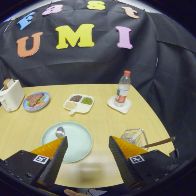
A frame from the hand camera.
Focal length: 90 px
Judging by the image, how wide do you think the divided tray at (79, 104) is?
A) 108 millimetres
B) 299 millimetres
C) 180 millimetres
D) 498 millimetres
C) 180 millimetres
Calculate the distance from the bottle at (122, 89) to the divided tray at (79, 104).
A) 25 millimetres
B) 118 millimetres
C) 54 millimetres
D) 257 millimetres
D) 257 millimetres
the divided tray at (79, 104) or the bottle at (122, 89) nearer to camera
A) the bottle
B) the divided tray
A) the bottle
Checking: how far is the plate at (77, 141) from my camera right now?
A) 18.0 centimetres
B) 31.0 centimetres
B) 31.0 centimetres
